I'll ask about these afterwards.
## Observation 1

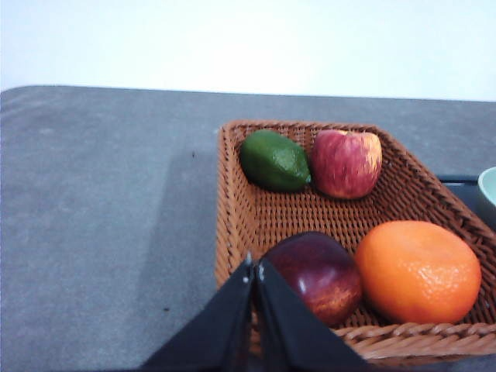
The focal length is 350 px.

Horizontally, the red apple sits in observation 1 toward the right.
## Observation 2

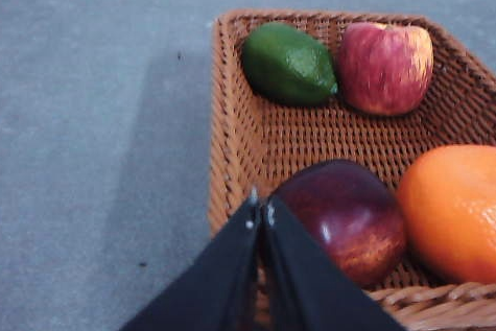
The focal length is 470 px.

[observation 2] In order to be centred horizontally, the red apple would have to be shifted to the left.
